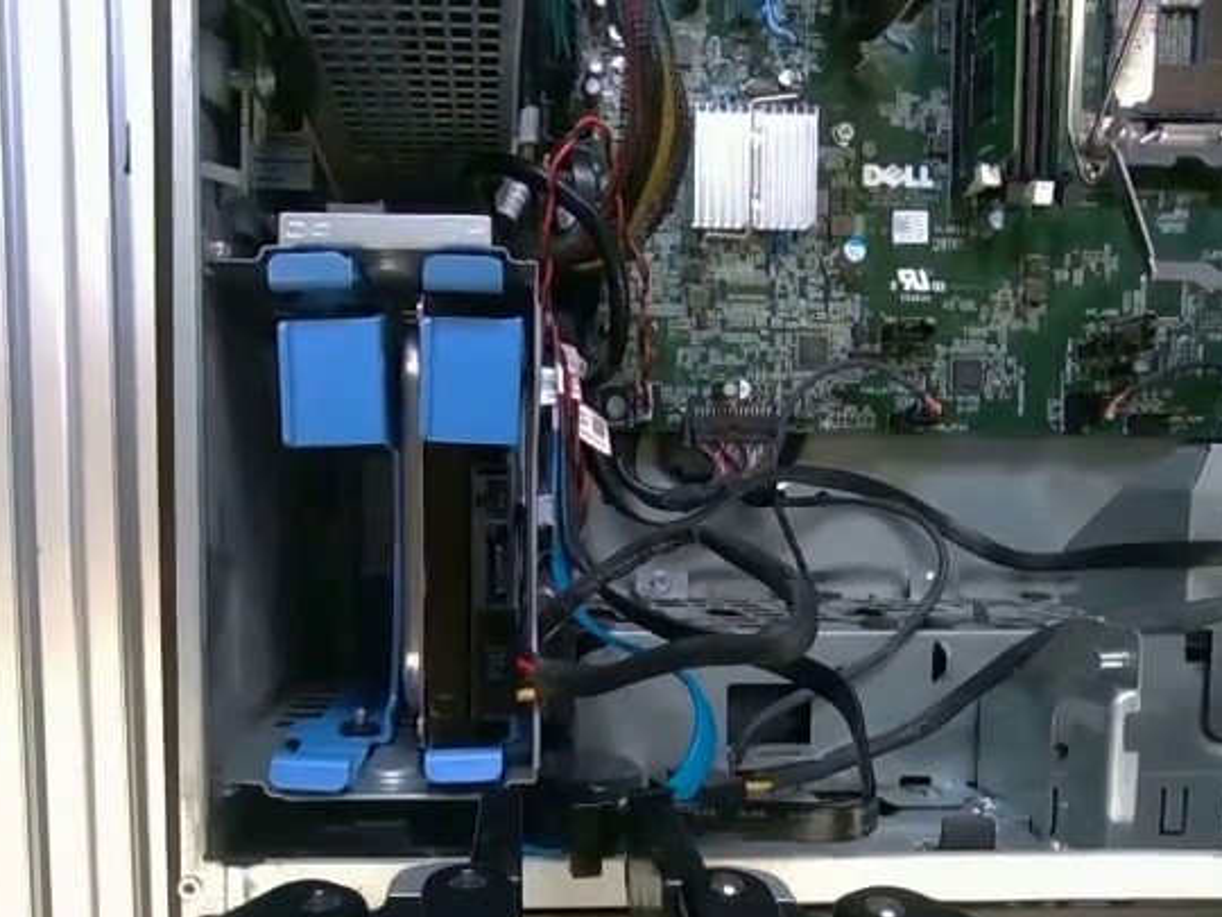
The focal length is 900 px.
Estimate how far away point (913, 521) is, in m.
0.34
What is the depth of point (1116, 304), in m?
0.33
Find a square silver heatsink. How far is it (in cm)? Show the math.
Position in the image: (756, 152)
Edge pixels: (755, 105), (755, 229)
Apparent size = 229 - 105 = 124 px
Actual size ~ 4.3 cm
Distance from the camera = focal length * actual size / apparent size = 900 * 4.3 / 124 = 31.2 cm
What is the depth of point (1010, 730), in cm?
23.7
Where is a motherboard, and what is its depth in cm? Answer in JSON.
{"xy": [1012, 236], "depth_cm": 32.7}
